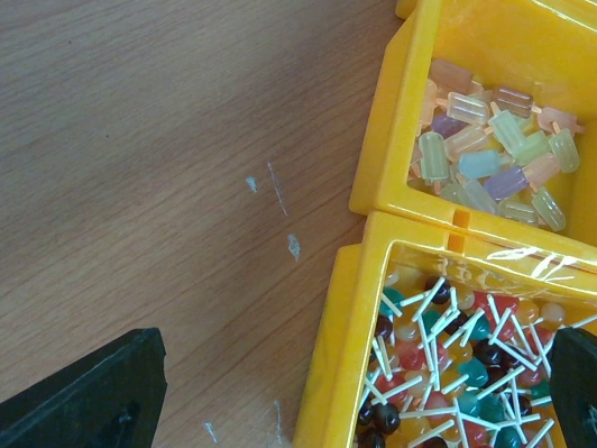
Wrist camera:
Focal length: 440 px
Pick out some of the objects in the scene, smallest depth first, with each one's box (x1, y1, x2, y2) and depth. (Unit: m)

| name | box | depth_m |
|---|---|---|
| green bead | [379, 287, 404, 317] | 0.223 |
| green bead | [480, 395, 505, 423] | 0.229 |
| green bead | [470, 316, 490, 340] | 0.232 |
| miniature popsicle | [419, 131, 449, 183] | 0.247 |
| miniature popsicle | [444, 126, 490, 162] | 0.256 |
| miniature popsicle | [484, 167, 529, 201] | 0.258 |
| miniature popsicle | [429, 58, 472, 94] | 0.259 |
| miniature popsicle | [532, 188, 566, 231] | 0.266 |
| miniature popsicle | [492, 88, 533, 118] | 0.268 |
| miniature popsicle | [514, 131, 551, 166] | 0.270 |
| miniature popsicle | [523, 154, 560, 192] | 0.270 |
| miniature popsicle | [549, 128, 580, 173] | 0.278 |

